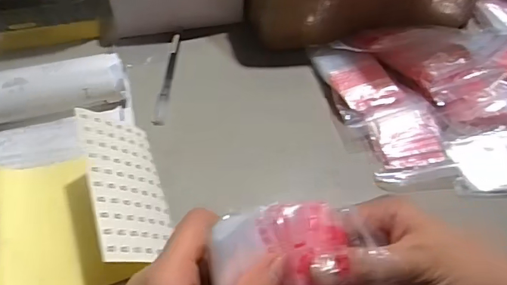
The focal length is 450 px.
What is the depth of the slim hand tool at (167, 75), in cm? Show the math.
Edge pixels: (176, 34), (158, 126)
Real span across the view ≈ 10.1 cm
Span in the image = √((176 - 158)² + (126 - 34)²) = 94 px
Distance = focal length · real span / span in the image = 450 · 10.1 / 94 = 48.4 cm
